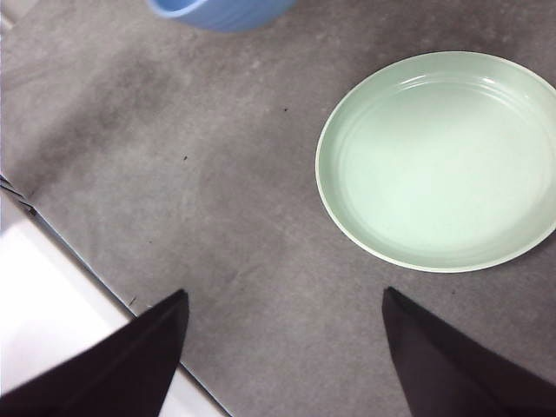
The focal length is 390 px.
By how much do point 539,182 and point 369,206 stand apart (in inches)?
5.10

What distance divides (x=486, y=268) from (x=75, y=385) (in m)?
0.292

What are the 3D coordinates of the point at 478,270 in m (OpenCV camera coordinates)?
(0.145, 0.048, 0.296)

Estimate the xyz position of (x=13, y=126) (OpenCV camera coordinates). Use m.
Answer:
(-0.381, -0.114, 0.551)

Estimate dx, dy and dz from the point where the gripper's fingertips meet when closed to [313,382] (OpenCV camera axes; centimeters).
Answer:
(2.1, 10.5, 17.8)

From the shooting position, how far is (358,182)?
35.3cm

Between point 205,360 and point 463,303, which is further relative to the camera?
point 205,360

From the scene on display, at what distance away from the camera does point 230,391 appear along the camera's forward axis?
0.318 metres

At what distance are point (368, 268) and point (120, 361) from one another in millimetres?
262

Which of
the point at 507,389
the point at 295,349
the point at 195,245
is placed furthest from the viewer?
the point at 195,245

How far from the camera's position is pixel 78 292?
0.404m

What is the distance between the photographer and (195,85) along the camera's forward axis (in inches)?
18.44

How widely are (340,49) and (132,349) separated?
39.9 cm

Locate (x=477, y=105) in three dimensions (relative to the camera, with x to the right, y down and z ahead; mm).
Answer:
(169, -89, 345)

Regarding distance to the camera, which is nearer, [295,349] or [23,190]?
[295,349]

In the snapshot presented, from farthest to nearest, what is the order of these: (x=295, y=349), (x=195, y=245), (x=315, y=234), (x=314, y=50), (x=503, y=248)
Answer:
(x=314, y=50) > (x=195, y=245) > (x=315, y=234) > (x=295, y=349) > (x=503, y=248)

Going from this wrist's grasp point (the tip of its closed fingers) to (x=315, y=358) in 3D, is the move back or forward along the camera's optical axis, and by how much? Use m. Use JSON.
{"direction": "forward", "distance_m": 0.185}

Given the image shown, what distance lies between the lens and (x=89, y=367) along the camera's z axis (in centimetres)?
7.9

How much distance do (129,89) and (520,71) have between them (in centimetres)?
43.7

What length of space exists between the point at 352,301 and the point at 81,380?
0.262 m

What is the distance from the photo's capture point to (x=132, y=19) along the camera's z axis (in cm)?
56.2

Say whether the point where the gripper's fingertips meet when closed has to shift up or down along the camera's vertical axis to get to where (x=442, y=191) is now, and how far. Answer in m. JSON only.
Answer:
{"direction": "up", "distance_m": 0.043}

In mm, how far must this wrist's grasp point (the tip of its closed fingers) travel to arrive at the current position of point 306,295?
212

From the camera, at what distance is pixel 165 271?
0.381 metres

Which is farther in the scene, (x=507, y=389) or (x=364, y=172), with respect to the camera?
(x=364, y=172)

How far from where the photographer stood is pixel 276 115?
413 mm

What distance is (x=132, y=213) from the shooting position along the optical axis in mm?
423
